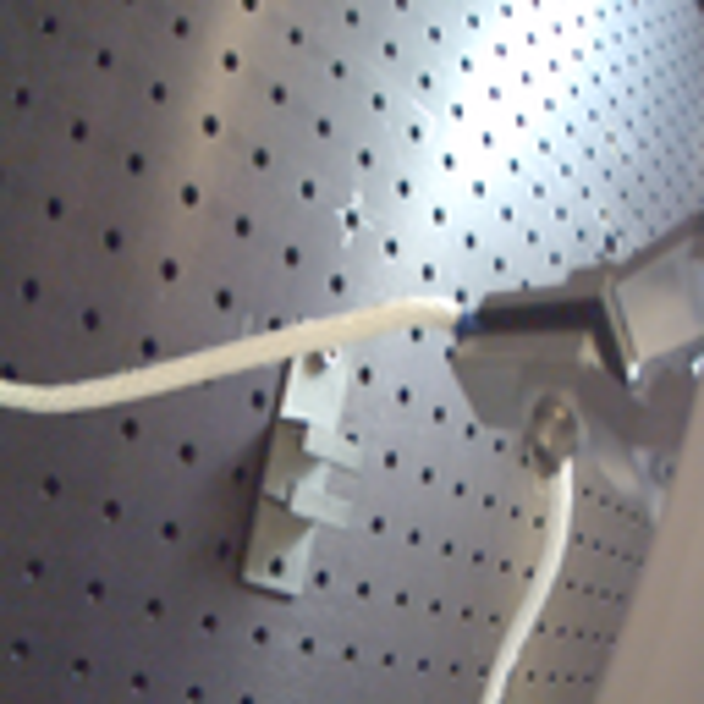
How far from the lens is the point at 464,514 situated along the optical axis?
30.7 centimetres

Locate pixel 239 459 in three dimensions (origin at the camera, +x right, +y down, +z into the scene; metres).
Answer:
(-0.049, 0.032, 0.235)

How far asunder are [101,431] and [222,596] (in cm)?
7.2

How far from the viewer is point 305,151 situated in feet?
0.830

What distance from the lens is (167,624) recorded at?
0.215 metres

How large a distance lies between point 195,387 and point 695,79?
0.562 m

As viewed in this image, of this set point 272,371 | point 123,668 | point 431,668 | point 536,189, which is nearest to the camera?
point 123,668

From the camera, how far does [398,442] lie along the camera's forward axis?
28.1 cm

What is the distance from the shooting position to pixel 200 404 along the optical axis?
22.5 centimetres

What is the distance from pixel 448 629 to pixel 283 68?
0.763 feet

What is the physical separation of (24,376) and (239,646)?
121mm

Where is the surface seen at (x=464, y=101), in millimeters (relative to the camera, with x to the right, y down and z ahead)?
(60, -108, 310)

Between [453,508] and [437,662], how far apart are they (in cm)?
6.5

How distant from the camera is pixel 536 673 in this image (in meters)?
0.348

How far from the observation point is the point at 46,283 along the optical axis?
0.190 meters

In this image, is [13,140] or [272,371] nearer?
[13,140]

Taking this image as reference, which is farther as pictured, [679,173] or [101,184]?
[679,173]

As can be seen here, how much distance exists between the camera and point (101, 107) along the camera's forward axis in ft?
0.659

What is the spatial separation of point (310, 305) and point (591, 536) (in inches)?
9.94

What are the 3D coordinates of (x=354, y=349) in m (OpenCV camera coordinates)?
(-0.001, -0.002, 0.267)

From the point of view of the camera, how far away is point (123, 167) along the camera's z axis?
207 millimetres

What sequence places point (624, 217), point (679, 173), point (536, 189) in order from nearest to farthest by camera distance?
point (536, 189), point (624, 217), point (679, 173)

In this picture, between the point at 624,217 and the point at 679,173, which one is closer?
the point at 624,217
